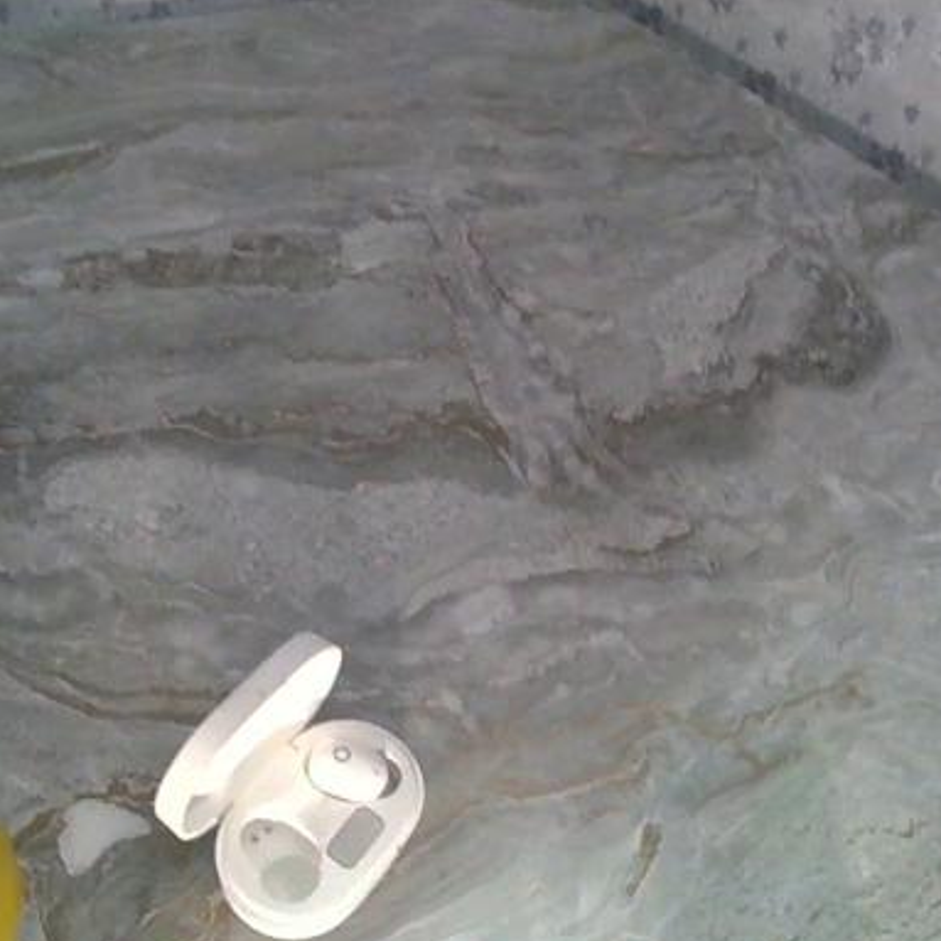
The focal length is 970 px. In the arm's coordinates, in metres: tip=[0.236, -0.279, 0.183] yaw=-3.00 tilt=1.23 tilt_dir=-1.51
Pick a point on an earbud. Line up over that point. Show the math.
Earbud: pixel (347, 772)
Where the gripper would land: below the image
Offset right in the image ~ -0.008 m
Offset up in the image ~ 0.085 m
Image right, in the arm's axes = (cos(yaw), sin(yaw)) = (cos(-3.00), sin(-3.00)) = (-0.990, -0.141)
Image up, in the arm's axes = (-sin(yaw), cos(yaw)) = (0.141, -0.990)
Move = offset right * image right + offset up * image up = -0.008 * (-0.990, -0.141) + 0.085 * (0.141, -0.990) = (0.020, -0.083) m
Goal = tip + move = (0.236, -0.279) + (0.020, -0.083) = (0.256, -0.362) m
Distance to move = sqrt(0.020**2 + (-0.083)**2) = 0.085 m
Lined up before moving (within 0.02 m)? 0.085 >= 0.02, so no
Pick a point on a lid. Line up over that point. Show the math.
Lid: pixel (286, 689)
Where the gripper would land: below the image
Offset right in the image ~ -0.026 m
Offset up in the image ~ 0.091 m
Image right, in the arm's axes = (cos(yaw), sin(yaw)) = (cos(-3.00), sin(-3.00)) = (-0.990, -0.141)
Image up, in the arm's axes = (-sin(yaw), cos(yaw)) = (0.141, -0.990)
Move = offset right * image right + offset up * image up = -0.026 * (-0.990, -0.141) + 0.091 * (0.141, -0.990) = (0.039, -0.086) m
Goal = tip + move = (0.236, -0.279) + (0.039, -0.086) = (0.275, -0.365) m
Distance to move = sqrt(0.039**2 + (-0.086)**2) = 0.094 m
Lined up before moving (within 0.02 m)? 0.094 >= 0.02, so no
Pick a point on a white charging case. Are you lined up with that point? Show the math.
White charging case: pixel (303, 853)
Where the gripper would land: below the image
Offset right in the image ~ -0.016 m
Offset up in the image ~ 0.065 m
Image right, in the arm's axes = (cos(yaw), sin(yaw)) = (cos(-3.00), sin(-3.00)) = (-0.990, -0.141)
Image up, in the arm's axes = (-sin(yaw), cos(yaw)) = (0.141, -0.990)
Move = offset right * image right + offset up * image up = -0.016 * (-0.990, -0.141) + 0.065 * (0.141, -0.990) = (0.025, -0.062) m
Goal = tip + move = (0.236, -0.279) + (0.025, -0.062) = (0.261, -0.341) m
Distance to move = sqrt(0.025**2 + (-0.062)**2) = 0.067 m
Lined up (within 0.02 m)? 0.067 >= 0.02, so no
